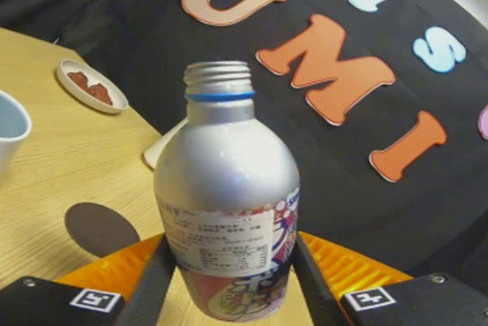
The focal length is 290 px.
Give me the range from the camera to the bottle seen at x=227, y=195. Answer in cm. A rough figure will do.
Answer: The bottle seen at x=227, y=195 appears at a camera distance of 10 cm.
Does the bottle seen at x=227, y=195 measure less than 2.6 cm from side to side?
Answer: no
